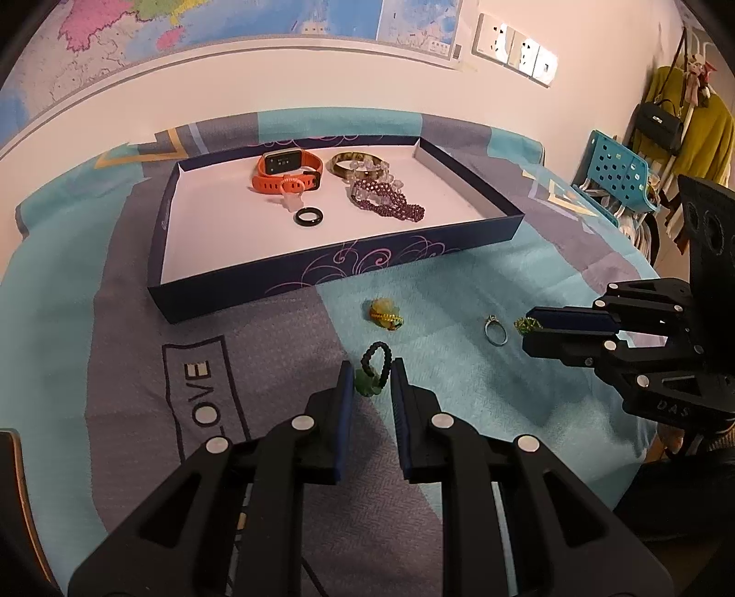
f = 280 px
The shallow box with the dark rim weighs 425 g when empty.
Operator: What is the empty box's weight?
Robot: 425 g
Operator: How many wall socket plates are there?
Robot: There are three socket plates on the wall.
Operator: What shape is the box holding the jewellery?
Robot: The box is rectangular.
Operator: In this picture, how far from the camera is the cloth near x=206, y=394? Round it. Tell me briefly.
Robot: The z-distance from the camera to the cloth near x=206, y=394 is 12 cm.
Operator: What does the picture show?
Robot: Black robot grippers work over a bed with a patterned sheet, where small jewellery items lie beside a shallow box containing bracelets and an orange-banded watch.
